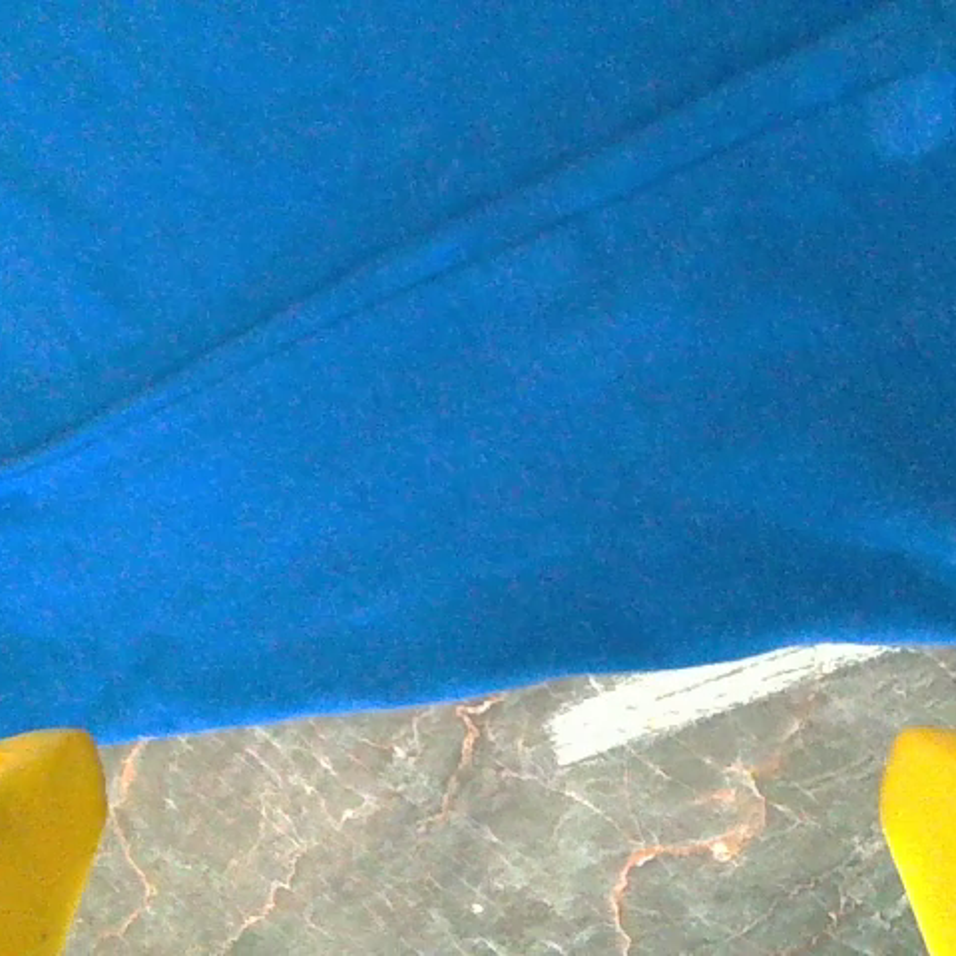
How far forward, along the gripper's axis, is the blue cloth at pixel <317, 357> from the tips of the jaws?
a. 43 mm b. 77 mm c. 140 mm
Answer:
c
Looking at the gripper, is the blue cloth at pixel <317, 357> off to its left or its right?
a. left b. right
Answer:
a
